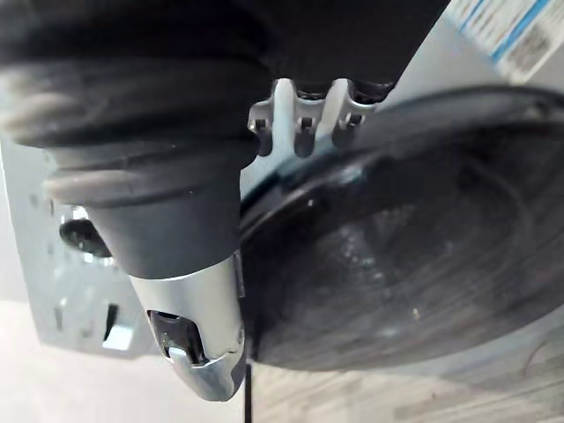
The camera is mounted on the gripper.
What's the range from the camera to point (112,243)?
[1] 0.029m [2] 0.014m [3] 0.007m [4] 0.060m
4
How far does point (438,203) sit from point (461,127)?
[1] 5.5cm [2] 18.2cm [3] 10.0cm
1
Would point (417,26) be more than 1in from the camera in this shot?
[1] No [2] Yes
2
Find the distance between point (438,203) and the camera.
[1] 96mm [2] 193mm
2
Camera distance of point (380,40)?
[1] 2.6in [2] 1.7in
1
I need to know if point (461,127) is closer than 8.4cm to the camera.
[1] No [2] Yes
1
